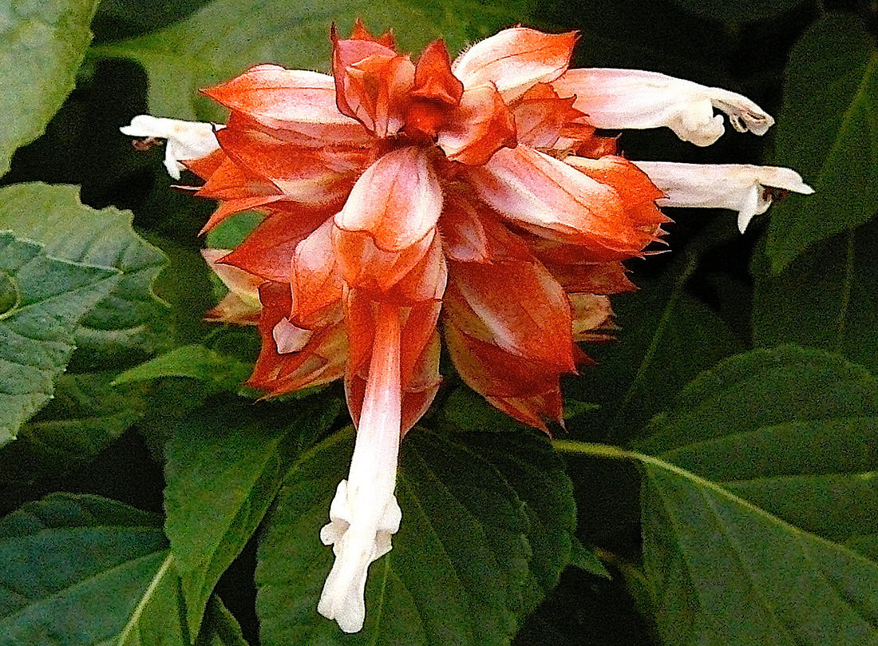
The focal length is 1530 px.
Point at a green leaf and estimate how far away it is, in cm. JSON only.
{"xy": [230, 482], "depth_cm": 16.5}
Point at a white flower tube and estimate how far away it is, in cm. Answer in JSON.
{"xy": [367, 485], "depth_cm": 13.6}
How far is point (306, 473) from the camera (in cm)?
16.9
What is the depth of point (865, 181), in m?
0.21
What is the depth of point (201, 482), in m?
0.17
